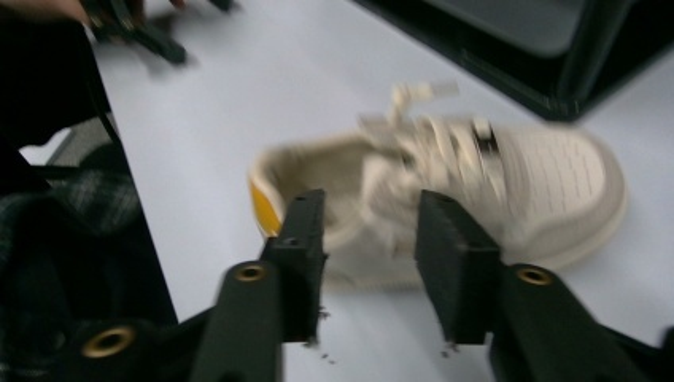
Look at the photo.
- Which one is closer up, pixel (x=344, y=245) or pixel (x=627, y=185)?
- pixel (x=344, y=245)
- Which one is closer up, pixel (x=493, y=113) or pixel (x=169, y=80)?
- pixel (x=493, y=113)
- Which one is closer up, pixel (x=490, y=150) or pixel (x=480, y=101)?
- pixel (x=490, y=150)
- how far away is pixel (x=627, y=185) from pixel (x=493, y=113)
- 7.6cm
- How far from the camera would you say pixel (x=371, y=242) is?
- 13.3cm
